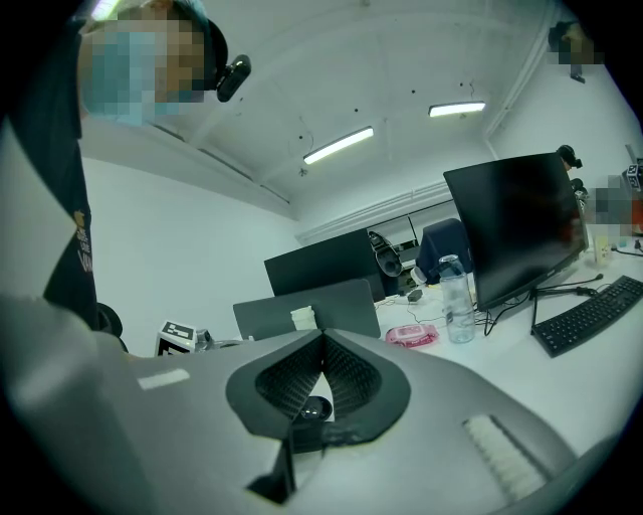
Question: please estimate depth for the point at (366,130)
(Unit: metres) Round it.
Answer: The point at (366,130) sits about 1.8 m away.

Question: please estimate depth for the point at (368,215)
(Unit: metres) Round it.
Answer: The point at (368,215) sits about 3.1 m away.

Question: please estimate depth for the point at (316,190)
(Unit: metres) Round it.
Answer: The point at (316,190) sits about 3.6 m away.

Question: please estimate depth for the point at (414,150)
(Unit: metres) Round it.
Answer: The point at (414,150) sits about 2.6 m away.

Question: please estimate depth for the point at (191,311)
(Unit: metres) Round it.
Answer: The point at (191,311) sits about 1.2 m away.

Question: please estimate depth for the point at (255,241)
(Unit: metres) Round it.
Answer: The point at (255,241) sits about 2.4 m away.

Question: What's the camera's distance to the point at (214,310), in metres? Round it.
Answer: It's 1.4 m away.

